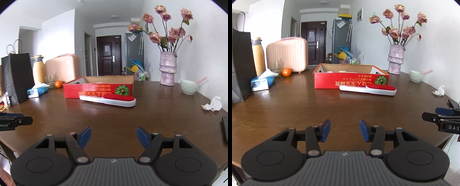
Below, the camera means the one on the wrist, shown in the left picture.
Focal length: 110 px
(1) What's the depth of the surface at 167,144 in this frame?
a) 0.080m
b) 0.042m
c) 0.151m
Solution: a
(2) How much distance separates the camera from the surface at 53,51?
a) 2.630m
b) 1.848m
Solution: a
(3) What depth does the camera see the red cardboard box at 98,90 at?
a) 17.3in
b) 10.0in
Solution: a
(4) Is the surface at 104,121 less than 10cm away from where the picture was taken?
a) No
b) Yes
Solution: a
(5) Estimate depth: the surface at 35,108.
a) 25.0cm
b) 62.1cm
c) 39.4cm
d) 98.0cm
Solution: c
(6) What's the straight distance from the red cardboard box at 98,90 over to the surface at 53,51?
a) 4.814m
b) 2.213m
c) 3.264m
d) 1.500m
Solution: c
